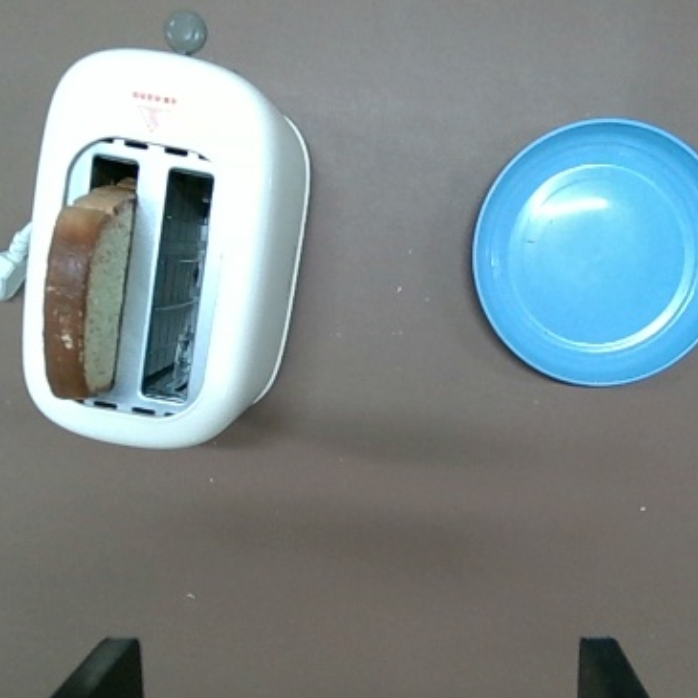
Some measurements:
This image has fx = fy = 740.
Q: What forward distance along the gripper's pointing direction separates the fingertips from the cream toaster? Measure in centimeters.
A: 27.3 centimetres
Q: How should I move — left/right, up/down — so the gripper aims at the cream toaster? Measure in centimeters.
A: 13.0 centimetres to the left, then 10.8 centimetres up
